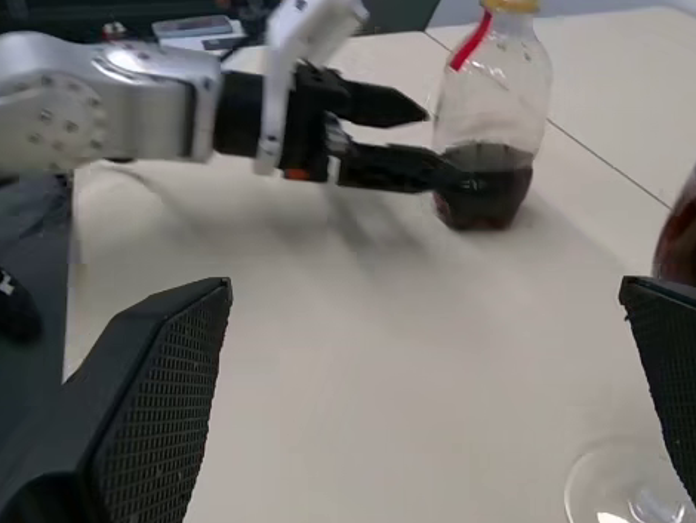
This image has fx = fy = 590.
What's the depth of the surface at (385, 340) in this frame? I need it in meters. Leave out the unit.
0.312

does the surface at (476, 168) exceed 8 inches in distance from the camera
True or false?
true

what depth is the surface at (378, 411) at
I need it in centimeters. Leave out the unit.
27.7

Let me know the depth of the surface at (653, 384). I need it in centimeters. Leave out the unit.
9.4

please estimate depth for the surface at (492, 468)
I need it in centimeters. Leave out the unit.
25.3

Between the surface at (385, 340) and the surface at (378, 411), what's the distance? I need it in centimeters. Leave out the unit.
4.6

